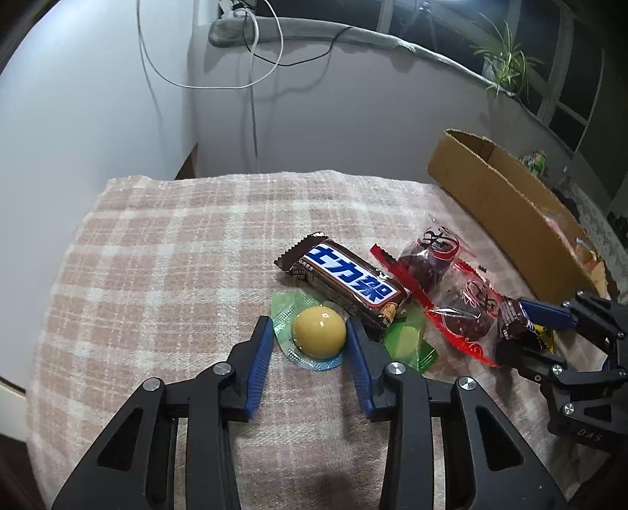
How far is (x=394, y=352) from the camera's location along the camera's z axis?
0.103 m

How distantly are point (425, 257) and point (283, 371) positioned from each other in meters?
0.096

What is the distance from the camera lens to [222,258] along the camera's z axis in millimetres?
142

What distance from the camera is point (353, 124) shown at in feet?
1.727

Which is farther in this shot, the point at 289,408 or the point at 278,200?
the point at 278,200

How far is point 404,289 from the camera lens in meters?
0.123

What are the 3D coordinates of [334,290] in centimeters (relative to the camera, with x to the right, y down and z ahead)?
(1.2, 1.5, 12.0)

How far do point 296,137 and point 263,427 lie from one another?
0.594 metres

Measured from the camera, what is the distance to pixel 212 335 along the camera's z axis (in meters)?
0.112

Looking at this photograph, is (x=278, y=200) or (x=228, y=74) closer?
(x=278, y=200)

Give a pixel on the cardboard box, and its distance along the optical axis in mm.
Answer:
[490,188], 175 mm

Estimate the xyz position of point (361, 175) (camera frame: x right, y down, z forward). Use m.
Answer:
(0.146, -0.245, 0.644)

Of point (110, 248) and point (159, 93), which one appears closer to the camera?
point (110, 248)

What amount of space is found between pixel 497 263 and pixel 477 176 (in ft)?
0.284

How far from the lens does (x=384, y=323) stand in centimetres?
10.7

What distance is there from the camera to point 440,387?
0.066 meters

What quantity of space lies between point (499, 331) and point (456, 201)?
7.00 inches

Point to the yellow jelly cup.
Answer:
[320,333]

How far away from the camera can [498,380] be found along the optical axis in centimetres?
10.7

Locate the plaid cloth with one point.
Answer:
(157, 255)

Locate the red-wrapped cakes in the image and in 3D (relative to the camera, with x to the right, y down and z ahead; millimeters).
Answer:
(451, 282), at (78, 12, 117)
